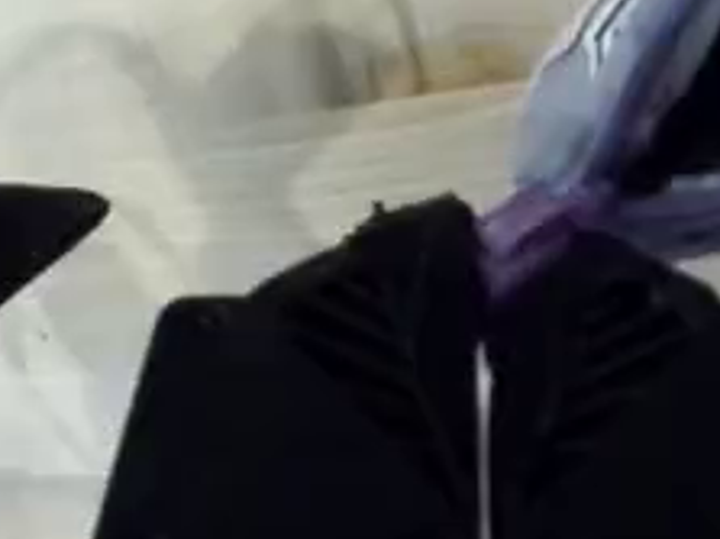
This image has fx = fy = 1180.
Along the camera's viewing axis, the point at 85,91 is 44.0 centimeters out.
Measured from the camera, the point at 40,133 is 46.3 centimeters away.
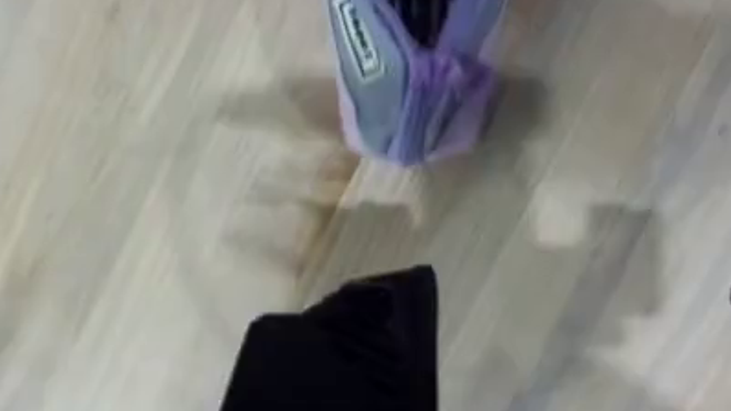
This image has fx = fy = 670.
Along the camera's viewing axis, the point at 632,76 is 35.6 centimeters out.
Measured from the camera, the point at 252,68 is 36.3 centimeters away.
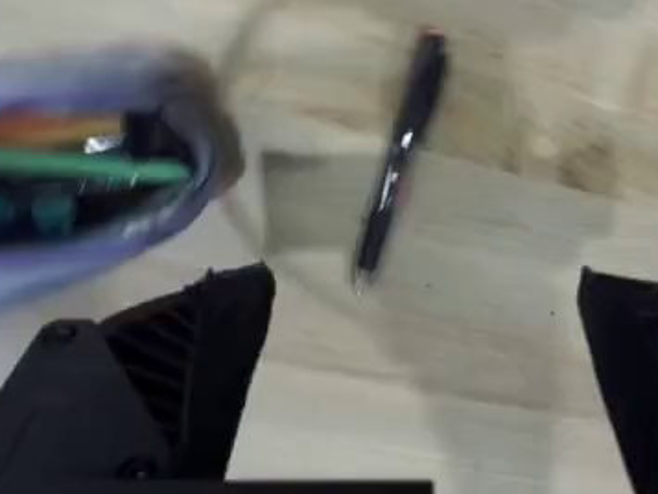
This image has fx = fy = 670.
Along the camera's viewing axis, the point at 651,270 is 37.5 centimeters out.
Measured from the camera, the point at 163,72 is 34.5 centimeters away.
